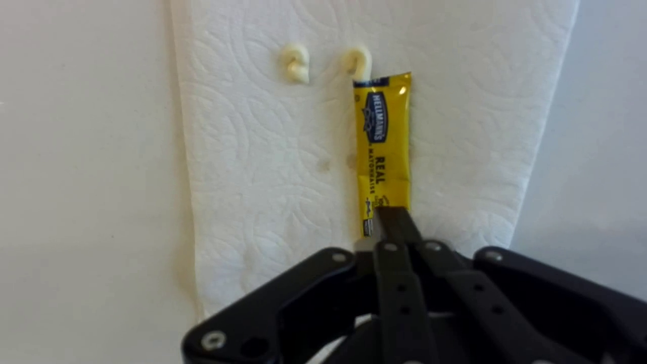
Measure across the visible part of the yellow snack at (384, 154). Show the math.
Actual span ~ 2.7 cm
Edge pixels: (356, 155), (409, 154)
Apparent span = sqrt((409 - 356)**2 + (155 - 154)**2) = 53 px
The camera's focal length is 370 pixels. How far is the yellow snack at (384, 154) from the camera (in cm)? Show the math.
Distance from the camera = focal length * actual span / apparent span = 370 * 2.7 / 53 = 18.8 cm
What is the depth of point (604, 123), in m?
0.186
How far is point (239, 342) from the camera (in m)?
0.085
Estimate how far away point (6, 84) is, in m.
0.196
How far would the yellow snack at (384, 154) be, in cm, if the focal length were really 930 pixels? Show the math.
Distance from the camera = focal length * actual span / apparent span = 930 * 2.7 / 53 = 47.4 cm
